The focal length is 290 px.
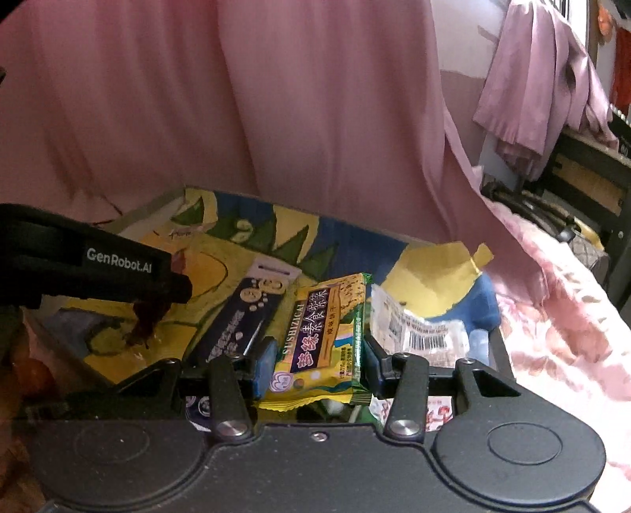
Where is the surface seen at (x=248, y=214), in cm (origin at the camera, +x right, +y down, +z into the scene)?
(-7.9, -6.6, 32.2)

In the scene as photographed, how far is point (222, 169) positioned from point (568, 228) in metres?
0.56

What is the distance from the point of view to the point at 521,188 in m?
0.64

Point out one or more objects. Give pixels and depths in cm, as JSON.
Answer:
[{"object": "dark slim box", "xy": [241, 316], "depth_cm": 20.3}]

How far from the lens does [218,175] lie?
36.3 cm

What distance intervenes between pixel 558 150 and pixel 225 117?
77.8cm

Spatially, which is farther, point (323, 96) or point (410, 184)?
point (410, 184)

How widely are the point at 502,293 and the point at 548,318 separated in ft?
0.22

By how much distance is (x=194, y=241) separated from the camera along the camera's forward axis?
0.29 metres

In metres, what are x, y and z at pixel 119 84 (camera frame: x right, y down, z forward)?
(-0.247, -0.233, 0.246)

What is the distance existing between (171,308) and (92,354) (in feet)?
0.25

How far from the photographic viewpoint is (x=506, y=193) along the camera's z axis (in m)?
0.46

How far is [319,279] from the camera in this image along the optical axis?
274 millimetres

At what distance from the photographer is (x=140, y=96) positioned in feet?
0.89

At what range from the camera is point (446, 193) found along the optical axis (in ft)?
1.12

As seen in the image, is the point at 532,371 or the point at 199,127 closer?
the point at 532,371

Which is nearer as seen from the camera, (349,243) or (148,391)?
(148,391)

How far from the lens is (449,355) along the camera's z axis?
195mm
